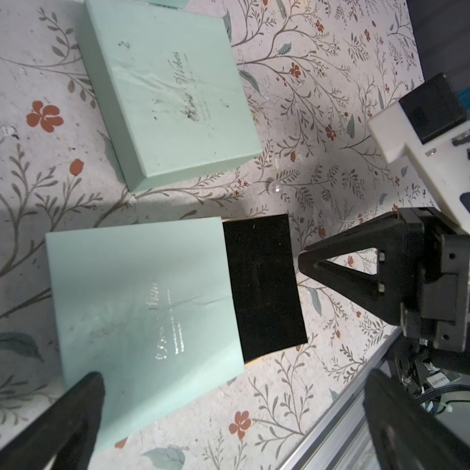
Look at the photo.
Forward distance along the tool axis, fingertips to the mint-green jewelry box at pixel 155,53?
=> 11.8 cm
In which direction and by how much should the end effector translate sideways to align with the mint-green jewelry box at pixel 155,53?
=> 4.4 cm left
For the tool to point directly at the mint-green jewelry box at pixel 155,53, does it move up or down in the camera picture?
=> up
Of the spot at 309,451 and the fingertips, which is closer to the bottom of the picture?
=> the spot at 309,451
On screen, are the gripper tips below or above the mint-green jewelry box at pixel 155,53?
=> below
